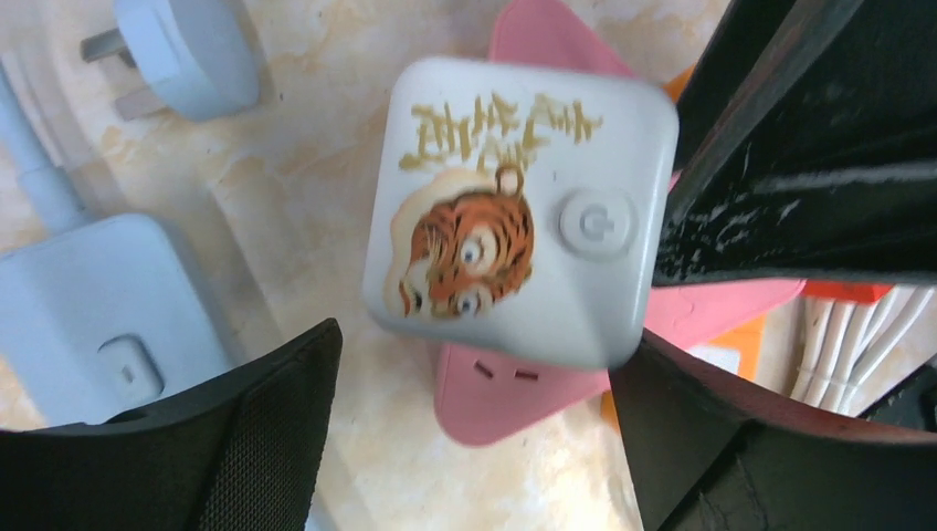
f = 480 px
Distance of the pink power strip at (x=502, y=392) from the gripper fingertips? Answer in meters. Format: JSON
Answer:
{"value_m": 0.025}
